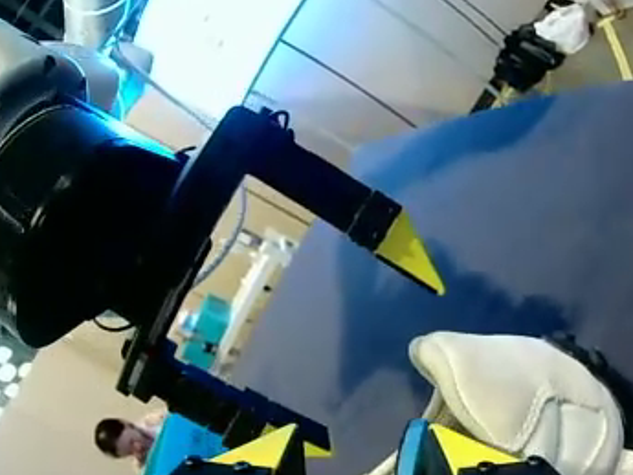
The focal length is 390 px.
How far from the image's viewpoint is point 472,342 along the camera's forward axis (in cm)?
10.7

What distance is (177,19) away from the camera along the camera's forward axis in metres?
1.448

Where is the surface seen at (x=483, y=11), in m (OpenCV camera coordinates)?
(0.966, -1.438, 1.953)

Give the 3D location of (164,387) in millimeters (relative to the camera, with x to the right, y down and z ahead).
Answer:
(-69, 64, 153)

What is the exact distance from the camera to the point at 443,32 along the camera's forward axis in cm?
199.3

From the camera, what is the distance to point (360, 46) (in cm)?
197.7

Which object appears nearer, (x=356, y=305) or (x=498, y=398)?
(x=498, y=398)

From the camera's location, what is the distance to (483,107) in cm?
213.1

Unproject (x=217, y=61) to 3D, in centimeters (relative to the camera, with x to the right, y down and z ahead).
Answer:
(-45.8, -79.1, 157.9)

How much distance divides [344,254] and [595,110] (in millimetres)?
455

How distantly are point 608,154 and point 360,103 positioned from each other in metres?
1.975

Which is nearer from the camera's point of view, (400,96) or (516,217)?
(516,217)

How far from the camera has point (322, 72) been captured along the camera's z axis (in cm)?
200.0

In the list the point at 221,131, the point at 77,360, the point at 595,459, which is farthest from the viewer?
the point at 77,360

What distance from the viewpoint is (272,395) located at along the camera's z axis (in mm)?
600

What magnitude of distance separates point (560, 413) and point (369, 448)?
0.249 meters

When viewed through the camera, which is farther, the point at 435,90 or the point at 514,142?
the point at 435,90

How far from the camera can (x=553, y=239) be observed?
0.238 meters

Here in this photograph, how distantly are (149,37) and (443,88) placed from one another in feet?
5.299

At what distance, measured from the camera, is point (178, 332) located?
6.371 feet

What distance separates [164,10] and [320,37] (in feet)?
2.845

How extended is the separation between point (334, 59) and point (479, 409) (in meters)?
2.153

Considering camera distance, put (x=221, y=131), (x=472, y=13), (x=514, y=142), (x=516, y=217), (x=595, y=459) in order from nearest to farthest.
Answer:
(x=595, y=459), (x=221, y=131), (x=516, y=217), (x=514, y=142), (x=472, y=13)
